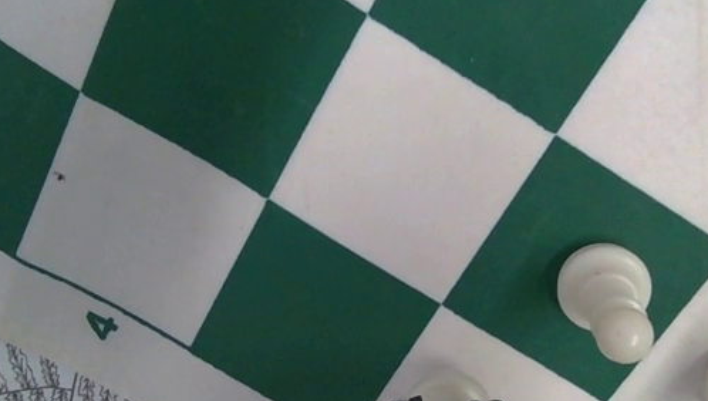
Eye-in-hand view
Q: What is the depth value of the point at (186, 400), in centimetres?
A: Around 13.1 centimetres.
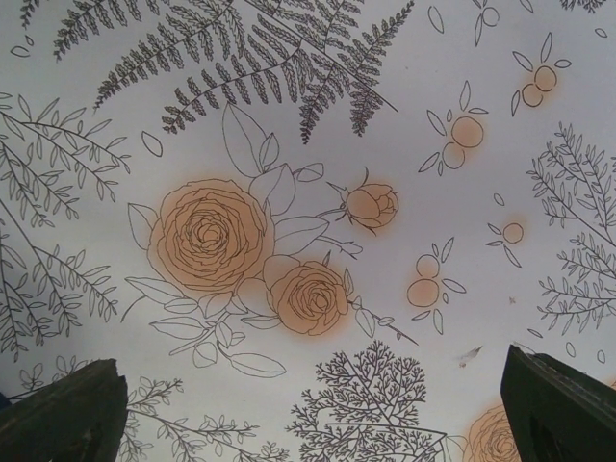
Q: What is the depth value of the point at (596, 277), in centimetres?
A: Around 16.5 centimetres.
